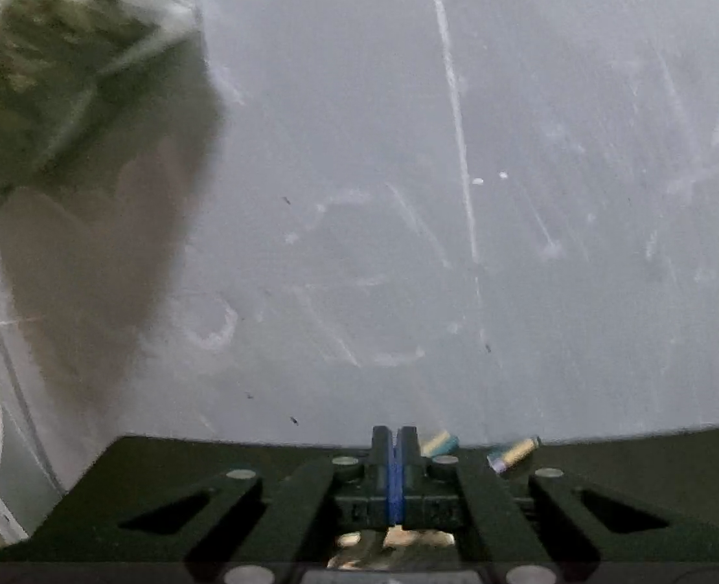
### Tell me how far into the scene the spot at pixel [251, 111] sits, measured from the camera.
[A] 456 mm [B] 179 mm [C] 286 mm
[C]

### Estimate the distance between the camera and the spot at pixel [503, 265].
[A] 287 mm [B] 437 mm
[A]

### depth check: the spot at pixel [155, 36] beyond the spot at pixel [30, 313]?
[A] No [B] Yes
[A]

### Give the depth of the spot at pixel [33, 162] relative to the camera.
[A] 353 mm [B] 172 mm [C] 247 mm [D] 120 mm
[C]

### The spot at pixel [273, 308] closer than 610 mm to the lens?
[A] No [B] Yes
[B]

